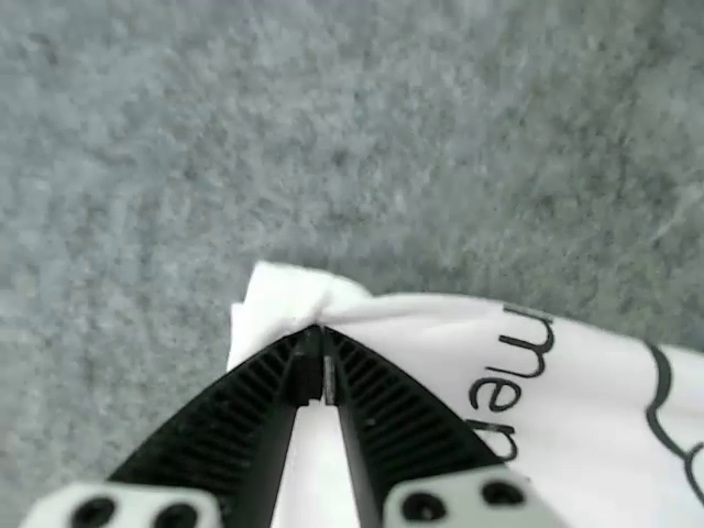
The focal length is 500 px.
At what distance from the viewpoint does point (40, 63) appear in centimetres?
10.8

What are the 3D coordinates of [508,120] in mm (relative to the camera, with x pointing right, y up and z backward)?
(39, 31, -114)

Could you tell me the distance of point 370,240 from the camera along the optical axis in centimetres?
11.9

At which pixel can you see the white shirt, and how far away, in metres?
(462, 364), 0.126 metres

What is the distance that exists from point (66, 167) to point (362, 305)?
0.246 ft

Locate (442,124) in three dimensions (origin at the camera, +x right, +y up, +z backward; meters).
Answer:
(0.024, 0.030, -0.114)

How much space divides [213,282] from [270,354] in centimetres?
2.3

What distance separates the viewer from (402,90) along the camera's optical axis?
0.112m

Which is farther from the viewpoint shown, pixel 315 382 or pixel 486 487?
pixel 315 382

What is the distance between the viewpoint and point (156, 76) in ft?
0.359

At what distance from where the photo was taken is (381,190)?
0.117 meters

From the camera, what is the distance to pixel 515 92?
11.3 centimetres

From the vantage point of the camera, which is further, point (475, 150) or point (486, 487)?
point (475, 150)

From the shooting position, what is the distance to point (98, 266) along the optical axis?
0.120 m

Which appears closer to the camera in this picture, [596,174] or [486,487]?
[486,487]

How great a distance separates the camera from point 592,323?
0.407ft

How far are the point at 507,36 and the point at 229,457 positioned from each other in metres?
0.103
